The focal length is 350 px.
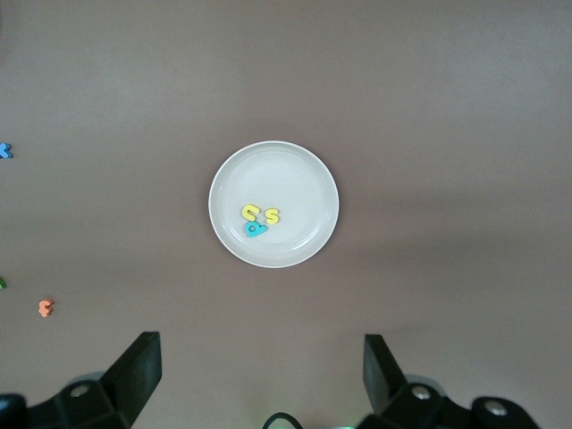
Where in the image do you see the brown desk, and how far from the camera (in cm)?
(447,107), 51.4 cm

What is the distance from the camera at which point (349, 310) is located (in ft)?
1.95

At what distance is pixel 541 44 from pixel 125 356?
0.63 metres

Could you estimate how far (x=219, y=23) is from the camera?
48.8 cm

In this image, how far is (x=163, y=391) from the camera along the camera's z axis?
639 mm

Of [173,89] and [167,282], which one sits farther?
[167,282]

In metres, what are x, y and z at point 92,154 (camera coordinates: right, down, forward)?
(-0.304, -0.096, 0.533)

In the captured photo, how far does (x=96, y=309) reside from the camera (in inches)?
23.58

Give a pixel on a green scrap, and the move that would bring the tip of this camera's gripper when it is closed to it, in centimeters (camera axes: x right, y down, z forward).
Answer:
(2,283), offset (-47.7, 5.6, 42.0)

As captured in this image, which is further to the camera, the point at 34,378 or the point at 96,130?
the point at 34,378

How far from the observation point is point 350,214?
554 mm

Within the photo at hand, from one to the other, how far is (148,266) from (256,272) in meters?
0.18

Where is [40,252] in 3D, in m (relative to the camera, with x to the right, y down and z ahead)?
(-0.414, 0.061, 0.573)

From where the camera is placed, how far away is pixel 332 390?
2.073 ft

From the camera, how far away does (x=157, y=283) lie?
0.59m

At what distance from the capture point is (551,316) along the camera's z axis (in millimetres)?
592

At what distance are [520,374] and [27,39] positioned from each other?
97.1cm

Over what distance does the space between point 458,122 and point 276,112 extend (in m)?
0.28

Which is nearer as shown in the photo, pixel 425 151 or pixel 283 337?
pixel 425 151
